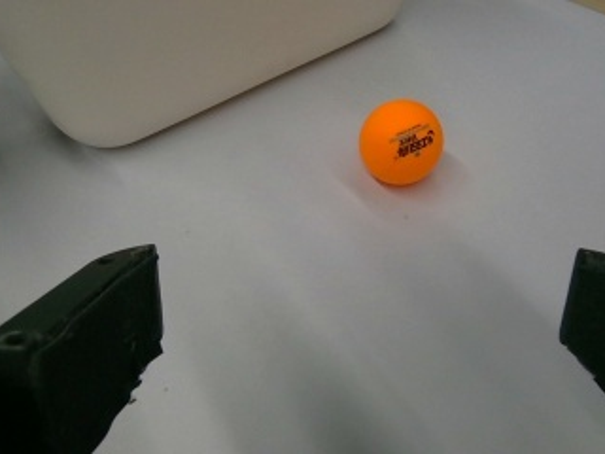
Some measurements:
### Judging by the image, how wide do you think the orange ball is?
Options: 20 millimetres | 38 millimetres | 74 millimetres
38 millimetres

